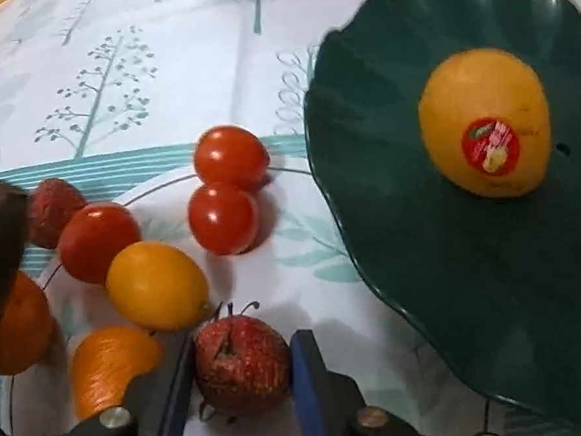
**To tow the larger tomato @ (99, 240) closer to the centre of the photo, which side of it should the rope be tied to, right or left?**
right

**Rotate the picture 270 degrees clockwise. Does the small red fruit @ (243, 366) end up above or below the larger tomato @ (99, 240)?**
above

